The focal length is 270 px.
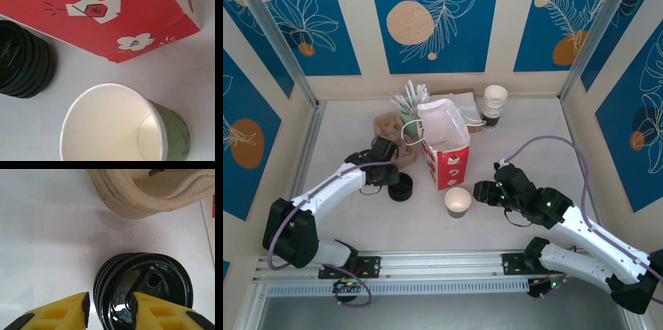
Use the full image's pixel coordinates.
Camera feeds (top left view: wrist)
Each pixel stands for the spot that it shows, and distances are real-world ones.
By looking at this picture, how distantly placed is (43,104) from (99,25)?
0.207m

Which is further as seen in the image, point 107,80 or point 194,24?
point 107,80

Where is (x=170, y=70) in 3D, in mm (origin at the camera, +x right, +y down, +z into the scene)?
(69, -11, 289)

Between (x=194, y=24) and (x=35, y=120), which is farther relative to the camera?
(x=35, y=120)

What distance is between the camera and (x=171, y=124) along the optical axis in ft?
0.665

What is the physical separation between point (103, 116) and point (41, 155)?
0.177 meters

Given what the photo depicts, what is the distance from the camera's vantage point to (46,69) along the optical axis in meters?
0.361

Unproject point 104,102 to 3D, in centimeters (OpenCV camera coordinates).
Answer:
(-0.2, 1.9, 22.7)

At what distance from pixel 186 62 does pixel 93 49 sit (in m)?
0.098

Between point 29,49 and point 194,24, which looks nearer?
point 194,24

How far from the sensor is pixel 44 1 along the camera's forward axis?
186mm

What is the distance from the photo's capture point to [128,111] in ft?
0.875

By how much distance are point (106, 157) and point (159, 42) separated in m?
0.125

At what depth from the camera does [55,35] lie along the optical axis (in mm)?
239

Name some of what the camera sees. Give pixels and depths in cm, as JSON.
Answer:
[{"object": "takeout coffee cup", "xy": [119, 153], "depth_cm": 26.4}]

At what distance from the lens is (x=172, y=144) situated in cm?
19.1

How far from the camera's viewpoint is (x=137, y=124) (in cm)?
29.4

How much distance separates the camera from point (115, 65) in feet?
1.085
